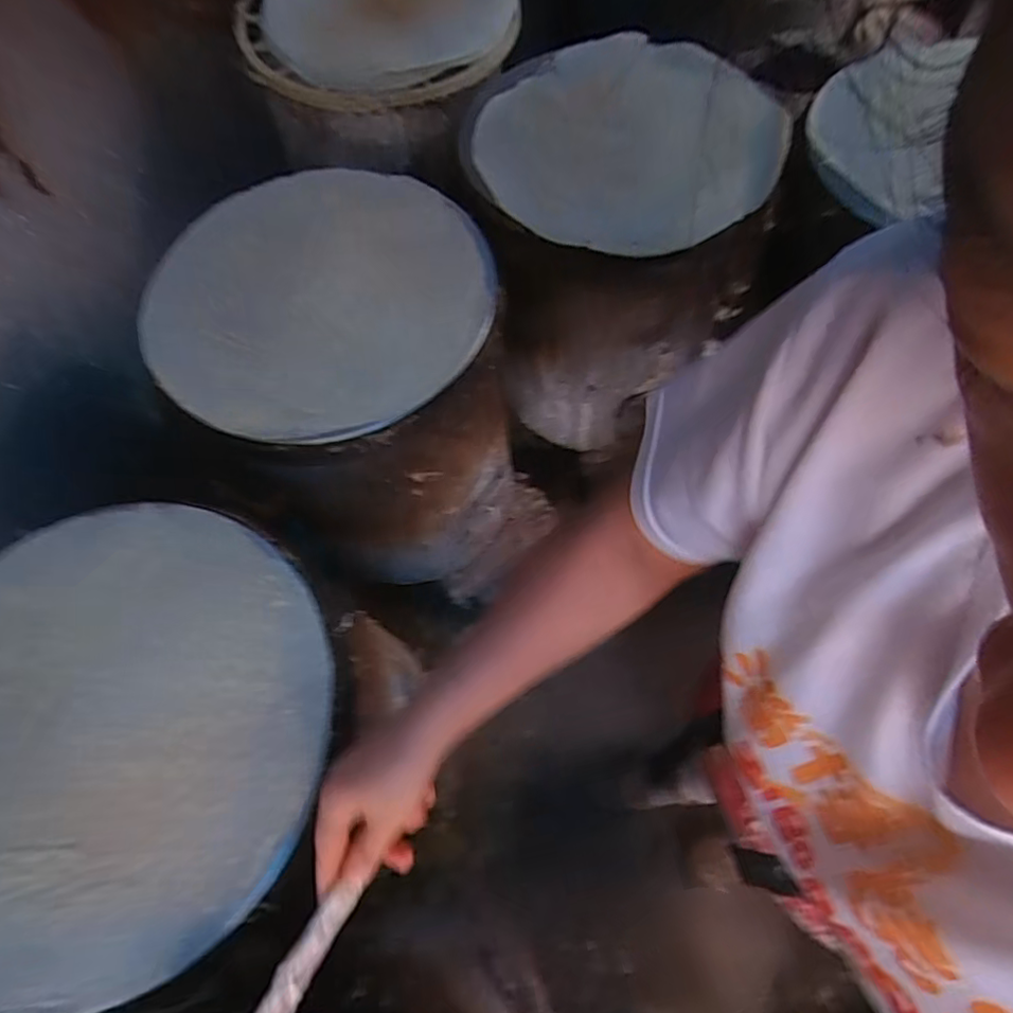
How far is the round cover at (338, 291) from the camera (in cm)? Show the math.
Opposite edges: (138, 308), (497, 306)
True size ≈ 38.1 cm
Size in pixels = √((497 − 138)² + (308 − 306)²) = 359 px
Focal length ≈ 620 px
Distance = focal length × true size ÷ size in pixels = 620 × 38.1 ÷ 359 = 65.8 cm
